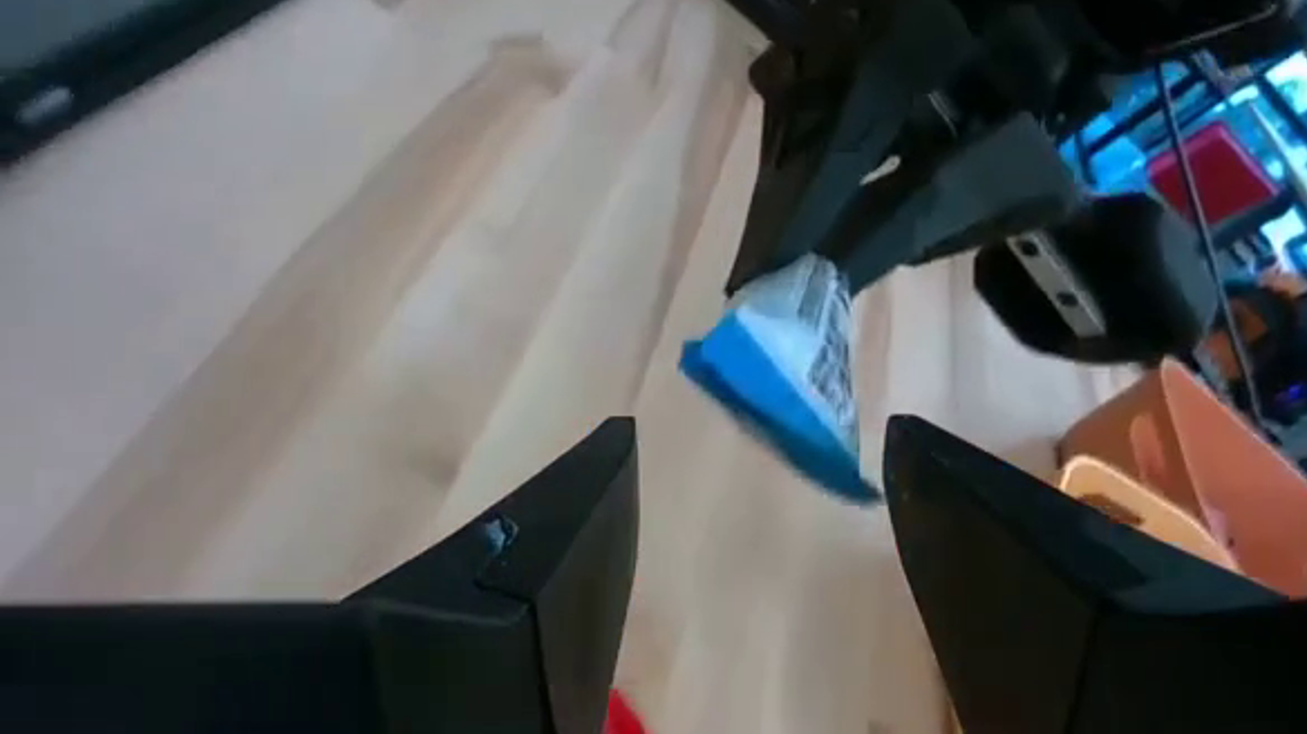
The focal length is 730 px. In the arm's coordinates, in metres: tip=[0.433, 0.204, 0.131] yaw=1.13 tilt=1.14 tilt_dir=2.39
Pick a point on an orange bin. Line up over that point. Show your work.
Orange bin: pixel (1160, 433)
Going straight down, the gripper lands at: (782, 456)
Gap right in the image ~ 0.333 m
Gap up in the image ~ 0.156 m
Image right, in the arm's axes = (cos(yaw), sin(yaw)) = (cos(1.13), sin(1.13)) = (0.427, 0.904)
Image up, in the arm's axes = (-sin(yaw), cos(yaw)) = (-0.904, 0.427)
Move = gap right * image right + gap up * image up = 0.333 * (0.427, 0.904) + 0.156 * (-0.904, 0.427) = (0.001, 0.368) m
New position = tip + move = (0.433, 0.204) + (0.001, 0.368) = (0.434, 0.572) m
Length of the move = sqrt(0.001**2 + 0.368**2) = 0.368 m
Already lined up (within 0.02 m)? 0.368 >= 0.02, so no
